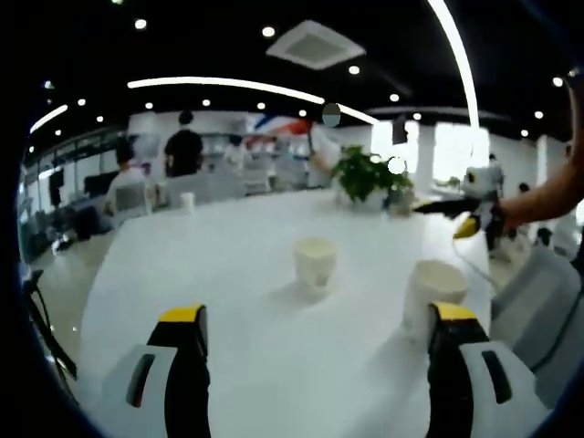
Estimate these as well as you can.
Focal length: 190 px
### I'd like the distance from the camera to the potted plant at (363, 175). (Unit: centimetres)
79.1 centimetres

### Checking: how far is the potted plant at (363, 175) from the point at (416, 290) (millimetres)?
682 millimetres

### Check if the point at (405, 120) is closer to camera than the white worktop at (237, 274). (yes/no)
no

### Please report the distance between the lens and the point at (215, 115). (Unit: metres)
3.952 metres

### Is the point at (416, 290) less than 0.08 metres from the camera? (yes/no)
no

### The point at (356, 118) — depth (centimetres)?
572.2 centimetres

